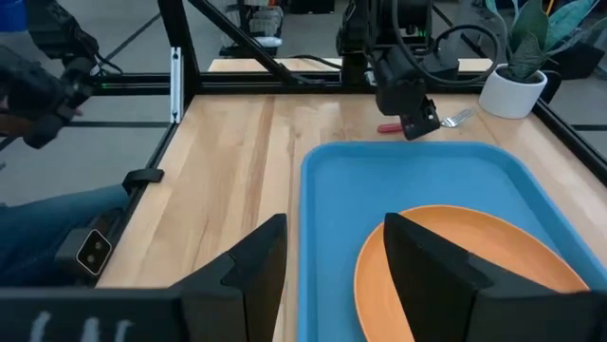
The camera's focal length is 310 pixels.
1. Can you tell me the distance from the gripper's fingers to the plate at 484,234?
The gap is 13.9in.
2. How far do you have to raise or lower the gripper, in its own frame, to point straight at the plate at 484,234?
You'd move 5.9in down.
